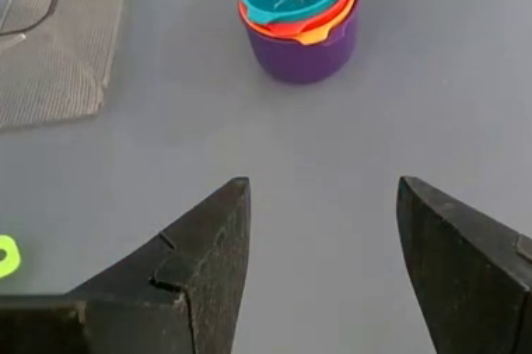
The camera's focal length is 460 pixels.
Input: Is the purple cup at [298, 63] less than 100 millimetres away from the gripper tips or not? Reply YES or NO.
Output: NO.
